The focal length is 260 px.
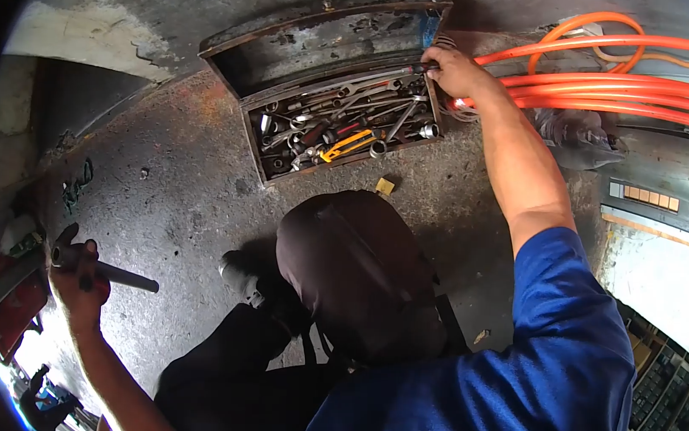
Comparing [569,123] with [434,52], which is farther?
[569,123]

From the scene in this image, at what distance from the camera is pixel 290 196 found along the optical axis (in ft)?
1.967

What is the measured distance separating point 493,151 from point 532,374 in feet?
0.928

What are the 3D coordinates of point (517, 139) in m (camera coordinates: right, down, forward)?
(0.220, -0.099, 0.273)

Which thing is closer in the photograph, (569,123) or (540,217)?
(540,217)

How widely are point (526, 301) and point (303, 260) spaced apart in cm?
25.5

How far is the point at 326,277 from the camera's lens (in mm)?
311

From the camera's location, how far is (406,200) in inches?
24.69

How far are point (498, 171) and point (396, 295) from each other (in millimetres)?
211

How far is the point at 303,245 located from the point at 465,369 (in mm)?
227

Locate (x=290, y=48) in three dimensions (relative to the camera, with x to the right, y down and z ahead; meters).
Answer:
(-0.106, -0.305, 0.405)

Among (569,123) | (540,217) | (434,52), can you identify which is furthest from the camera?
(569,123)

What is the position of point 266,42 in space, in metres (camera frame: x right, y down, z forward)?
(-0.146, -0.304, 0.376)

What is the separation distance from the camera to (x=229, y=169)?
22.37 inches

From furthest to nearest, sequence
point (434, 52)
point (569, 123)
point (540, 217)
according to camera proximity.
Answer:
point (569, 123)
point (434, 52)
point (540, 217)

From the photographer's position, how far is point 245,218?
1.985 ft

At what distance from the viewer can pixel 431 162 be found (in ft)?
1.992

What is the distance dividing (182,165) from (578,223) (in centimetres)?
134.5

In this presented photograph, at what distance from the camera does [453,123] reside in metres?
0.580

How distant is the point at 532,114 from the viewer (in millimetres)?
583

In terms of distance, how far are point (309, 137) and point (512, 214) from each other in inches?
14.70

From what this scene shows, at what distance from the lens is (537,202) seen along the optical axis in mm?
250
